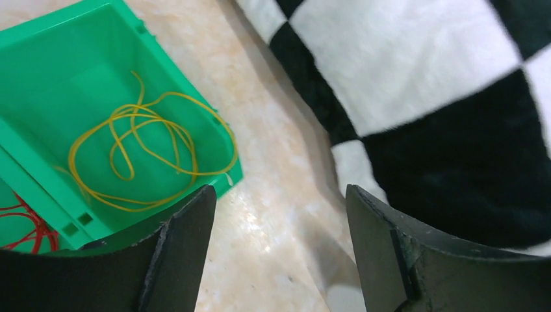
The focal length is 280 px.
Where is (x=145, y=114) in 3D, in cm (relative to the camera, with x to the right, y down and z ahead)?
(-13.0, -4.0, 26.8)

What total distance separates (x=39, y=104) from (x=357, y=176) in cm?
30.4

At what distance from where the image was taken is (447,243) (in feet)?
0.250

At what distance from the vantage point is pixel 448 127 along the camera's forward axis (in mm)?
242

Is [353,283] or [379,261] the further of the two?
[353,283]

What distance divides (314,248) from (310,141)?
0.131 m

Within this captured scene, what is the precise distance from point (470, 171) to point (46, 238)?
0.365 metres

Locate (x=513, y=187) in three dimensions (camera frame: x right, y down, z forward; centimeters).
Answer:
(20.3, 2.7, 24.1)

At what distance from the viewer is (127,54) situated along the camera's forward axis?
246 mm

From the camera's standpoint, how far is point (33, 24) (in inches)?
7.42

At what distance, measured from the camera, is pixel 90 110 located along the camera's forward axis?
0.838ft

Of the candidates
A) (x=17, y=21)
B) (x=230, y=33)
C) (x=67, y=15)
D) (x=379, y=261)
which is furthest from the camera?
(x=230, y=33)

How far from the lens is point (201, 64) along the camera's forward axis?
12.24 inches

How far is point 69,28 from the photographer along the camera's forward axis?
20.4 centimetres

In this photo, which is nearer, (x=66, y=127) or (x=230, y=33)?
(x=66, y=127)

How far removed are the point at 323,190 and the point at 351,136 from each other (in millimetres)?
82

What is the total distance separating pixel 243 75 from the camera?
0.331 meters

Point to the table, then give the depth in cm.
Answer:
(260, 214), 31.2 cm
